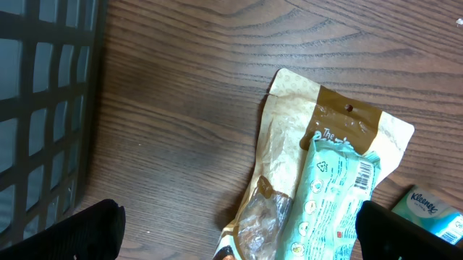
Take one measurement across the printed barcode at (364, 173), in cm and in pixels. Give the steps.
Actual span ≈ 2.3 cm
Endpoints: (360, 187), (367, 163)
Span in pixels = sqrt((367 - 360)^2 + (187 - 163)^2) = 25 px
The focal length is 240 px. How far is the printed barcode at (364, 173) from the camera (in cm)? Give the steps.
Depth = focal length * actual span / span in pixels = 240 * 2.3 / 25 = 22.1 cm
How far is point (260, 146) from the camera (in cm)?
22.6
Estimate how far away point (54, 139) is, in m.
0.155
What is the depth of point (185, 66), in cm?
21.8
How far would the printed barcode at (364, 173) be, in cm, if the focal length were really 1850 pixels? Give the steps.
Depth = focal length * actual span / span in pixels = 1850 * 2.3 / 25 = 170.2 cm
